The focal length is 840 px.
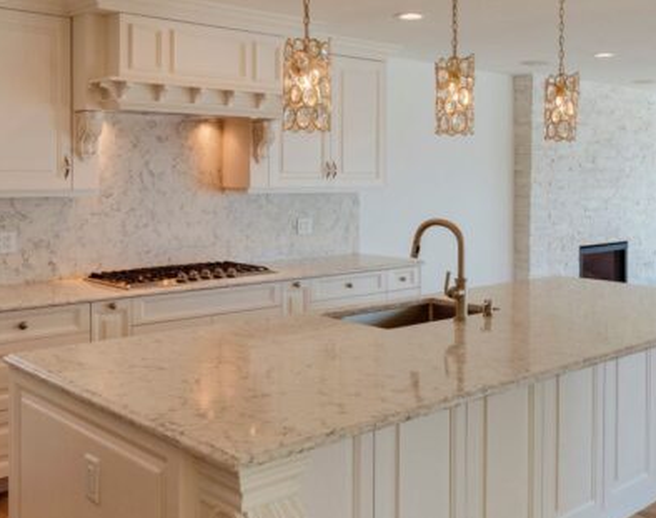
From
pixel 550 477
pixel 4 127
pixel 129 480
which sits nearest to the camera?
pixel 129 480

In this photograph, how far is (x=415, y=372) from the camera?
237cm

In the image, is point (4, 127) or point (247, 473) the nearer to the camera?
point (247, 473)

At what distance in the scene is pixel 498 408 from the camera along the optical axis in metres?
2.87

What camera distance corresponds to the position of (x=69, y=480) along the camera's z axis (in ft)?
7.83

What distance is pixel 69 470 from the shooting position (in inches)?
93.8

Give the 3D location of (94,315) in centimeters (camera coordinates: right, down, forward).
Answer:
(-113, 28, 418)

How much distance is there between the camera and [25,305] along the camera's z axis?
3941 mm

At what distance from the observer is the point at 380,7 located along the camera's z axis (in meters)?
4.63

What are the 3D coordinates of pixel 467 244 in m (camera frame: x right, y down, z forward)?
(1.17, -0.12, 6.99)

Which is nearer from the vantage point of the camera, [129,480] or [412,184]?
[129,480]

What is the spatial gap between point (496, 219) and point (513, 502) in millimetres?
4597

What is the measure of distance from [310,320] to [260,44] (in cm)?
223

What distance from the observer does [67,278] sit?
4.73 metres

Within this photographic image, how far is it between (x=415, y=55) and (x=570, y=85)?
2805mm

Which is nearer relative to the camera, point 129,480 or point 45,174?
point 129,480

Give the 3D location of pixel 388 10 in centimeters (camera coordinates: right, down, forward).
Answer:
(34, -138, 472)

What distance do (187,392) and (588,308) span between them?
6.20 feet

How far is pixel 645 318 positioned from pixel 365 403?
1615 mm

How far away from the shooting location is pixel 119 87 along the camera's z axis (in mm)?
4332

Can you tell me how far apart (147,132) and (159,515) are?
3.34 m

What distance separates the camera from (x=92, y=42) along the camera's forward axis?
4.34 m

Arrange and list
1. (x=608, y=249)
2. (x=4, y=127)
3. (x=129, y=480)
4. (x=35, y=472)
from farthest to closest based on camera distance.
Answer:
1. (x=608, y=249)
2. (x=4, y=127)
3. (x=35, y=472)
4. (x=129, y=480)
